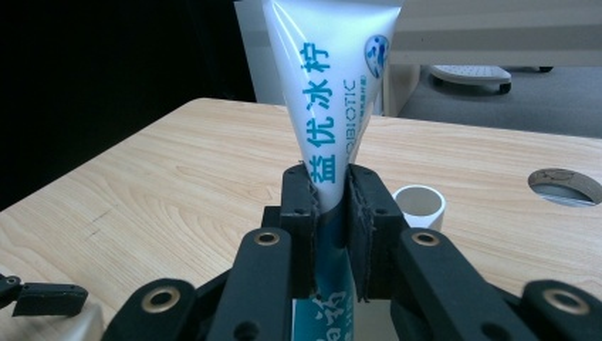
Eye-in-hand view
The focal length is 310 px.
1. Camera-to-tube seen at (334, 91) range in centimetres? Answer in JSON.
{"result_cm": 8.5}
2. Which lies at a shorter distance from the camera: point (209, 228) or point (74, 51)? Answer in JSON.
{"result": "point (209, 228)"}
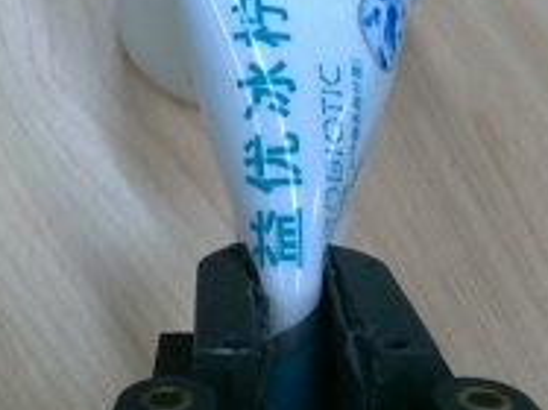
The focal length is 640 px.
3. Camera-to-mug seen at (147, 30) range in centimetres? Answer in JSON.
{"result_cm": 18.8}
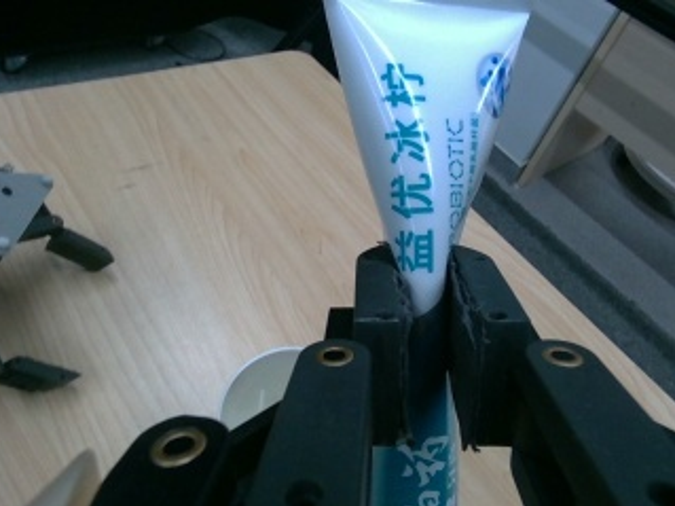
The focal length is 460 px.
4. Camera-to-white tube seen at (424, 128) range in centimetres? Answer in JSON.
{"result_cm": 8.5}
